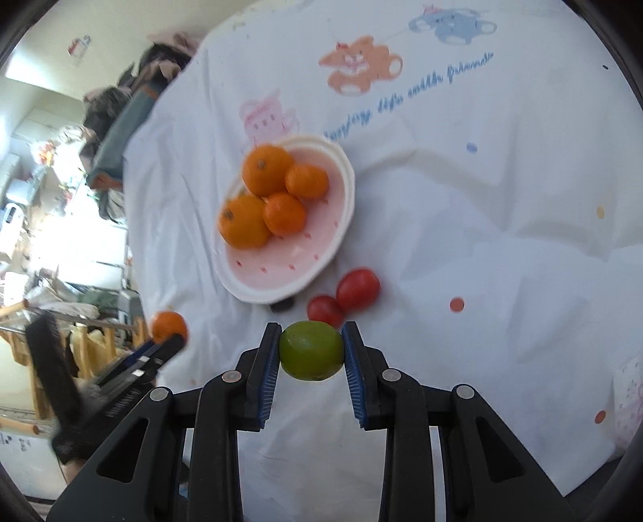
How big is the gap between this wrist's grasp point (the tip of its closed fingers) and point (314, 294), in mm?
101

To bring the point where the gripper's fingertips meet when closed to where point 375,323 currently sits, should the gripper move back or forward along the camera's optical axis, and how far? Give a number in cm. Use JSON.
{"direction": "forward", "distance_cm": 6.2}

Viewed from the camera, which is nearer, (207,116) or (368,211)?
(368,211)

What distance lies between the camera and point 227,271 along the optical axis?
0.926 ft

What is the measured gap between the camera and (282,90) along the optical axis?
315 mm

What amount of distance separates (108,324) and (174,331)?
4.592 ft

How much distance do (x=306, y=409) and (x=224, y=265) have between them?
0.615 feet

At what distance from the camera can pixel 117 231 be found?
81.00 inches

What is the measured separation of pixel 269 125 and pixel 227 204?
155 mm

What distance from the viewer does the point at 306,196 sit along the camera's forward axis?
0.240 metres

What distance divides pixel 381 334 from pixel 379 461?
106mm

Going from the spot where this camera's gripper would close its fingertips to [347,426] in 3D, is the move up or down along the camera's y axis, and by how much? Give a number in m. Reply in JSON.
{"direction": "down", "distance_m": 0.095}

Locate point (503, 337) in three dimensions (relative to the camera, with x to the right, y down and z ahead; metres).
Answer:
(0.127, 0.047, 0.123)

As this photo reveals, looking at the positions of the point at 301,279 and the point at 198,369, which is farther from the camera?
the point at 198,369

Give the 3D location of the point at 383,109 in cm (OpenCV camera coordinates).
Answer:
(7.6, -16.8, 21.7)

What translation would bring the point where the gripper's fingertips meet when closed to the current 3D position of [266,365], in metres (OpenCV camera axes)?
(-0.018, 0.000, -0.044)

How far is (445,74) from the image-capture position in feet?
0.575

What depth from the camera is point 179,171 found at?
42.0cm

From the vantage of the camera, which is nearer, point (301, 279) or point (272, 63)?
point (301, 279)

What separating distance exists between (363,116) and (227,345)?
0.300 meters

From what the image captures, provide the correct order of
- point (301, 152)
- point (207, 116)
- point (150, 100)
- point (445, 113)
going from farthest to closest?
point (150, 100)
point (207, 116)
point (301, 152)
point (445, 113)

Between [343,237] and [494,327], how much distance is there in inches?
5.38

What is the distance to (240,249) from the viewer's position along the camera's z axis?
273 mm

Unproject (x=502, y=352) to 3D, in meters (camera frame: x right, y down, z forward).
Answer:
(0.126, 0.057, 0.120)

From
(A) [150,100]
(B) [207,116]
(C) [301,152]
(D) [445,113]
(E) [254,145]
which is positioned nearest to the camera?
(D) [445,113]

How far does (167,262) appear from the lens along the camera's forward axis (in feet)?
1.207

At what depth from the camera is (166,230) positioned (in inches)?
15.52
